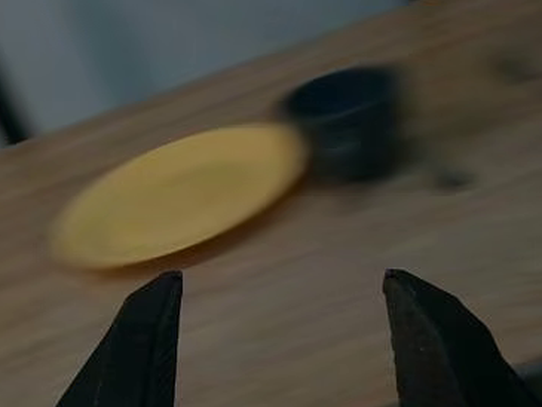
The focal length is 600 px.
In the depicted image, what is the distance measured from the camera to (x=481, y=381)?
0.252ft

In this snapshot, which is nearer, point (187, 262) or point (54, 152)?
point (187, 262)

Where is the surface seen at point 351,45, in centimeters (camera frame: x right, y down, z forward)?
(10.2, -20.5, 79.5)

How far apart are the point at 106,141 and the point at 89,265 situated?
340 millimetres

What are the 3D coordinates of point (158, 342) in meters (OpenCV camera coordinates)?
(-0.015, 0.019, 0.080)

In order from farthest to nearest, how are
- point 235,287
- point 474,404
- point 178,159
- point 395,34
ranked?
point 395,34 > point 178,159 > point 235,287 > point 474,404

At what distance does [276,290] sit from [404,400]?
0.250 m

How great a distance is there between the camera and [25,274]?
0.471 metres

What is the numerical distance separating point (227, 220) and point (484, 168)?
6.83 inches

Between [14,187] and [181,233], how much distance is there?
0.368 metres

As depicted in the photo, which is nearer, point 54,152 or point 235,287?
point 235,287

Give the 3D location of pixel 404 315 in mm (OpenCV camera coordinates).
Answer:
(21, 18, 98)

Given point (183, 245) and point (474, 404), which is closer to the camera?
point (474, 404)

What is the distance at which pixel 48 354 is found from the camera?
0.357 metres

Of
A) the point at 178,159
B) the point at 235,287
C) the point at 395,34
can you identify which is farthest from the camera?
the point at 395,34

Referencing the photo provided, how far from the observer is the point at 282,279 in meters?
0.354

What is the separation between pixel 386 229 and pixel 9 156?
2.054ft

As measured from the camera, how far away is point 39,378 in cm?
33.7

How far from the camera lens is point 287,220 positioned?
412mm

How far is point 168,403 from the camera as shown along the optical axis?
83 mm

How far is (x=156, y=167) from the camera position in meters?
0.583

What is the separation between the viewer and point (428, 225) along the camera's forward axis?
1.168ft

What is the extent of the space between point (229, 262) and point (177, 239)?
0.211ft
